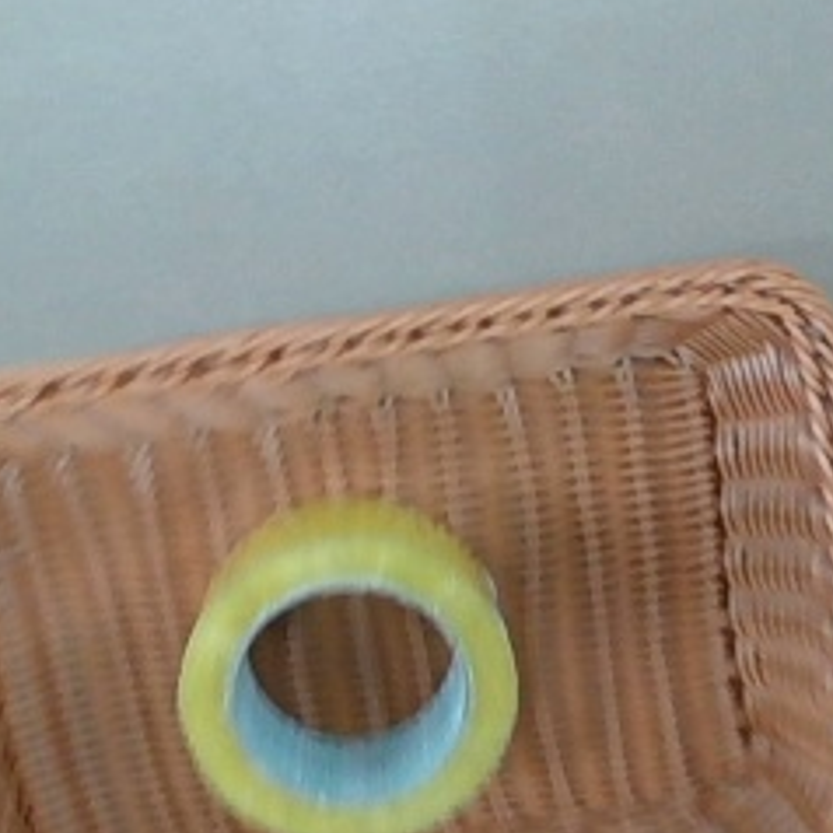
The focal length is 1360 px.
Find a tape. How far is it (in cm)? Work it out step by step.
Position in the image: (299, 782)
Edges: (180, 675), (516, 675)
Size in pixels = 516 - 180 = 336 px
True size: about 11.0 cm
Distance = focal length * true size / size in pixels = 1360 * 11.0 / 336 = 44.5 cm
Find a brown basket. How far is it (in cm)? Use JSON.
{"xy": [1, 544], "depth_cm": 47.9}
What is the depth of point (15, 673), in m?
0.489
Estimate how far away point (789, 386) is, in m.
0.445
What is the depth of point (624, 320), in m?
0.427
